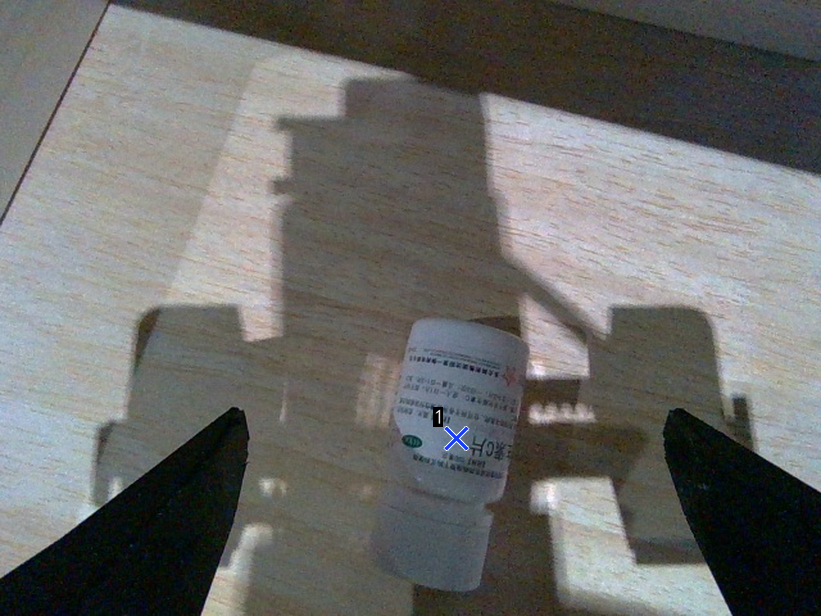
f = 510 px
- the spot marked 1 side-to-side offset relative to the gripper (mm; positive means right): +2
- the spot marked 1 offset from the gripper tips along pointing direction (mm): 7
